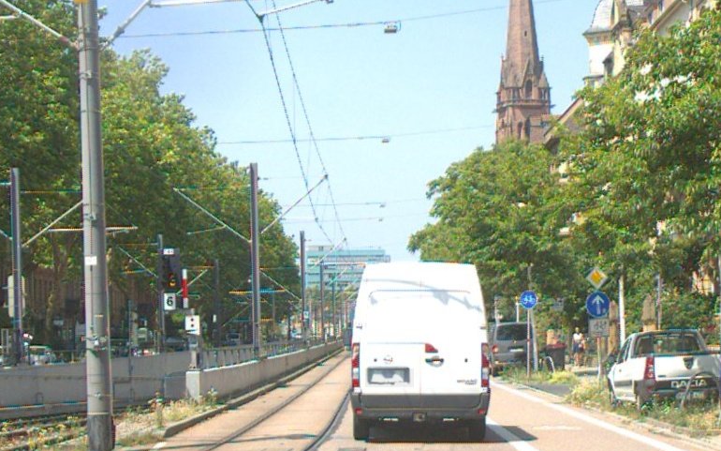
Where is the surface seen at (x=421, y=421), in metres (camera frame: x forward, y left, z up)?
(21.00, -0.86, -2.61)

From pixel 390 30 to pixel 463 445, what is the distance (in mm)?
23693

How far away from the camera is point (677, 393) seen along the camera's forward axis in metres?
26.8

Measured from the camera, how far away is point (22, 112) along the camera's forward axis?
2531 inches

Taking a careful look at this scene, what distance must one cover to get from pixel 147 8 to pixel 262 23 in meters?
1.67

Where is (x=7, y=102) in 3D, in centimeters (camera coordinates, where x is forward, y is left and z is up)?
(6484, 1485, 492)

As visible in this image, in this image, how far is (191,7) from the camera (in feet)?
68.8

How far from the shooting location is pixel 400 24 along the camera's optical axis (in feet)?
143

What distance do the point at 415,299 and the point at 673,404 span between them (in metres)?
8.07

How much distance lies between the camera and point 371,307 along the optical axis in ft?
69.9

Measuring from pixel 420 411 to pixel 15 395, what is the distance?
3063 cm

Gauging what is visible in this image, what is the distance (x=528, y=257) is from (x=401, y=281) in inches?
1299

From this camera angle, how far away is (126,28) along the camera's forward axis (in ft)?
69.3

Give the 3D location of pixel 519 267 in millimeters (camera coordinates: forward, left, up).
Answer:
(55778, -5885, -1496)

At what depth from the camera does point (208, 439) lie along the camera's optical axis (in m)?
23.7

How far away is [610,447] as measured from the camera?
2093 centimetres

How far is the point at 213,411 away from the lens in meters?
31.4
